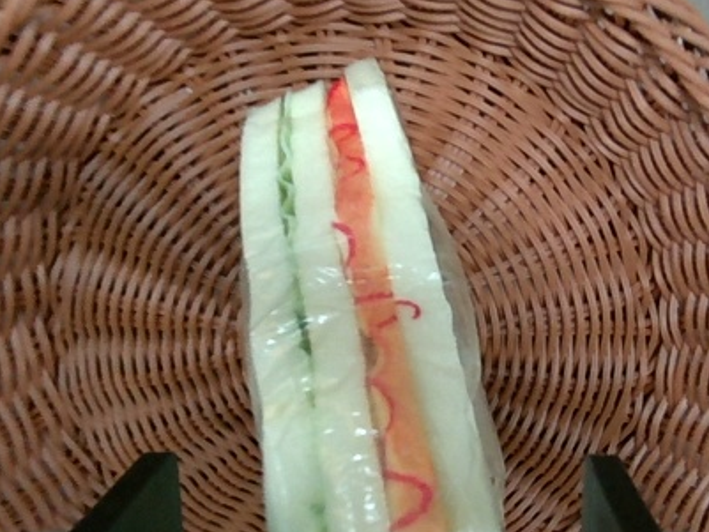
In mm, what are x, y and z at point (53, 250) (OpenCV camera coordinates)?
(-105, -6, 255)

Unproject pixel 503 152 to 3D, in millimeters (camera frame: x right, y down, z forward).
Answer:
(51, -38, 228)

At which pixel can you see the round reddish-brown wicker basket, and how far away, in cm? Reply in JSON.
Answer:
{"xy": [646, 218], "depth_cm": 22.6}

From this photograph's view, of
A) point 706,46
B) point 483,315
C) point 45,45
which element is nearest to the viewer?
point 706,46

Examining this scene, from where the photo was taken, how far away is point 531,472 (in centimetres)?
25.2

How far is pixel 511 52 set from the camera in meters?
0.22

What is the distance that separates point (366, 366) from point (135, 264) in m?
0.13

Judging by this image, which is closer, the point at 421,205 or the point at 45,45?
the point at 421,205

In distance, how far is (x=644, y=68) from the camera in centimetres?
18.8

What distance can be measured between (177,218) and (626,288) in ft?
0.53

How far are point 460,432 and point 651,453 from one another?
0.396 ft

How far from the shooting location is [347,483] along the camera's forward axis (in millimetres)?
146

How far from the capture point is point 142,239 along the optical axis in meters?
0.25

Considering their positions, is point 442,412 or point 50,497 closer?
point 442,412

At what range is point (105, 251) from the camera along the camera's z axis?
0.25 meters

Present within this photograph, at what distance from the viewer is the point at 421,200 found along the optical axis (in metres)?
0.18

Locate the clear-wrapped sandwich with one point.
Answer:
[359, 380]

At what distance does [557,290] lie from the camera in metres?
0.24
